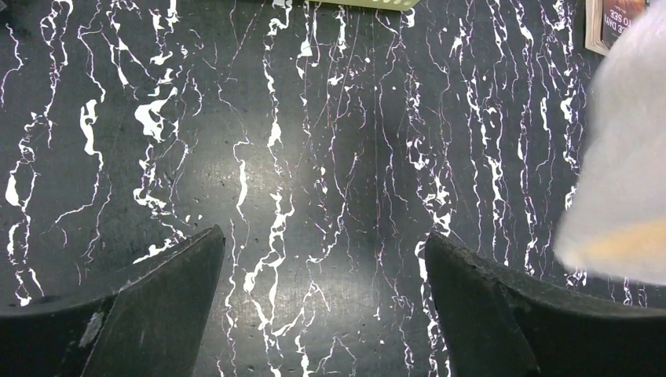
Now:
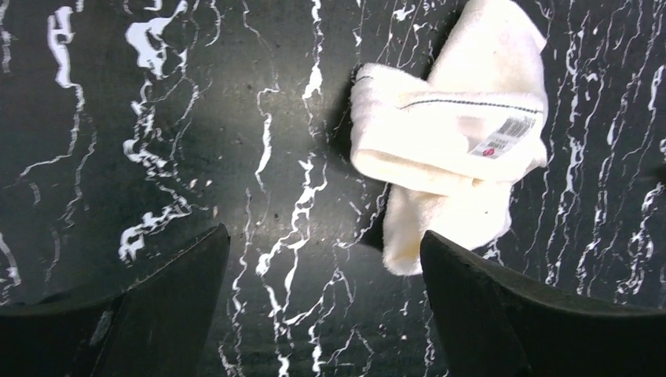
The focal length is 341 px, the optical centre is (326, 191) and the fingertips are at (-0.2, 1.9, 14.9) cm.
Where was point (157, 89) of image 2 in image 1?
[157, 149]
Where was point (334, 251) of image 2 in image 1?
[307, 266]
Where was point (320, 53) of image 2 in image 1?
[277, 113]
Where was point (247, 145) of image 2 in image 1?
[228, 185]
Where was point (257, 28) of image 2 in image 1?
[229, 100]
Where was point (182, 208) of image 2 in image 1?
[179, 239]
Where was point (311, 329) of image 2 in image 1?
[297, 339]
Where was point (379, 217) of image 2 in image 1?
[342, 234]
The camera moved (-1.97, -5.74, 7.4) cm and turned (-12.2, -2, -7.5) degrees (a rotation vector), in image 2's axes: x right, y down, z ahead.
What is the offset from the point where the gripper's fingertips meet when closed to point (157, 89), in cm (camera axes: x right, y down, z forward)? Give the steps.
Match in image 1: (157, 149)
Lens distortion: small
With the camera's turn undone = (157, 149) rotated by (12.2, 2, 7.5) degrees = (174, 51)
Shift in y = 51 - 89 = -38 px
Pixels from centre = 51 - 191 = -140 px
Depth = (focal length * move down - pixels from centre * move ahead) / shift = (341 * (-5.74) - (-140) * 7.4) / (-38) = (-1957.34 - (-1036)) / (-38) = -921.34 / (-38) = 24.2 cm
Right of the camera ~ -12.2 cm
Down from the camera ~ -7.4 cm
From the fingertips = (right, down, depth) - fingertips = (-12.2, -7.4, 24.2) - (-0.2, 1.9, 14.9) = (-12.0, -9.3, 9.3) cm
Would the fingertips close on that exact spot? no
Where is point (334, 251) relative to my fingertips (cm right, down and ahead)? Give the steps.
Match in image 1: (307, 266)
Lens distortion: small
With the camera's turn undone = (307, 266) rotated by (12.2, 2, 7.5) degrees = (315, 190)
Shift in y = 190 - 251 = -61 px
Pixels from centre = 190 - 191 = -1 px
Depth = (focal length * move down - pixels from centre * move ahead) / shift = (341 * (-5.74) - (-1) * 7.4) / (-61) = (-1957.34 - (-7.4)) / (-61) = -1949.94 / (-61) = 32.0 cm
Right of the camera = (x - centre x) * depth / focal length = (334 - 326) * 32.0 / 341 = 0.8 cm
Down from the camera = (y - centre y) * depth / focal length = (251 - 191) * 32.0 / 341 = 5.6 cm
From the fingertips = (right, down, depth) - fingertips = (0.8, 5.6, 32.0) - (-0.2, 1.9, 14.9) = (1.0, 3.7, 17.1) cm
Would the fingertips close on that exact spot? no
